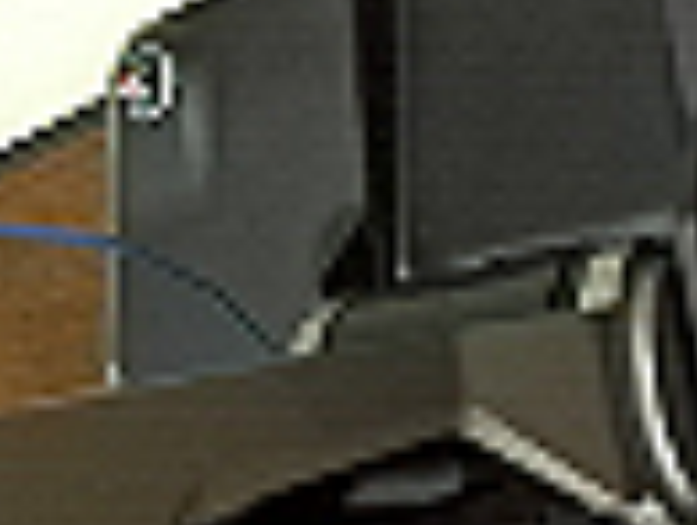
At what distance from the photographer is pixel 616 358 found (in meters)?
0.367

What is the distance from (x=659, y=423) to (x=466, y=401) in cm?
9.5

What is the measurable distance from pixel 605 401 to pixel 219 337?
0.317 metres

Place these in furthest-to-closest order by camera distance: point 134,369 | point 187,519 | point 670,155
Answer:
1. point 134,369
2. point 670,155
3. point 187,519

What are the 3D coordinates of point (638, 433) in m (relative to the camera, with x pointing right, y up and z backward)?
(0.111, -0.065, -0.365)

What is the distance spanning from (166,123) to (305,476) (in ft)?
1.533

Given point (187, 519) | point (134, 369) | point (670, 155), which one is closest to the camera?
point (187, 519)

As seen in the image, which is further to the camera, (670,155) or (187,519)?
(670,155)

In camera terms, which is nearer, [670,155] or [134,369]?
[670,155]

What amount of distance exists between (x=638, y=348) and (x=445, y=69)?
0.866ft

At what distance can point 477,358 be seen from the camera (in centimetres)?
32.4

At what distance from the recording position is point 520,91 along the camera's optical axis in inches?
21.20

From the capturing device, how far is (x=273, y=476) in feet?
0.765

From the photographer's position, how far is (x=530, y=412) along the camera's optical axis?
1.098ft

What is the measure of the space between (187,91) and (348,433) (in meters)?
0.438

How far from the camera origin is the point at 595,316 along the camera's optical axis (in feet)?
1.218

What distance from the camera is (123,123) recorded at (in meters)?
0.691

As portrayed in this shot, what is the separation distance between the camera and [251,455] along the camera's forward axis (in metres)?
0.229

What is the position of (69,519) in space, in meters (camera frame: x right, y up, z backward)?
(-0.051, -0.048, -0.193)

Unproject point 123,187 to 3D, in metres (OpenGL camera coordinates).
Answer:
(-0.153, 0.053, -0.691)

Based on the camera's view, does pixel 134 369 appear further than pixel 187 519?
Yes

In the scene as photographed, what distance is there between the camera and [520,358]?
336 mm
